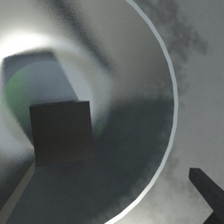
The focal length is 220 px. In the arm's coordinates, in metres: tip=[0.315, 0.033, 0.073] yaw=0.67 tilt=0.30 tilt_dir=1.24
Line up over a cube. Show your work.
Cube: at (61, 132)
Going straight down, the gripper lands at: (90, 148)
Error right in the picture ~ -0.027 m
Error up in the picture ~ 0.019 m
Picture right, in the arm's axes = (cos(yaw), sin(yaw)) = (cos(0.67), sin(0.67)) = (0.784, 0.621)
Picture up, in the arm's axes = (-sin(yaw), cos(yaw)) = (-0.621, 0.784)
Move = error right * picture right + error up * picture up = -0.027 * (0.784, 0.621) + 0.019 * (-0.621, 0.784) = (-0.033, -0.002) m
Goal = tip + move = (0.315, 0.033) + (-0.033, -0.002) = (0.282, 0.031) m
Distance to move = sqrt((-0.033)**2 + (-0.002)**2) = 0.033 m
Already lined up (within 0.02 m)? 0.033 >= 0.02, so no
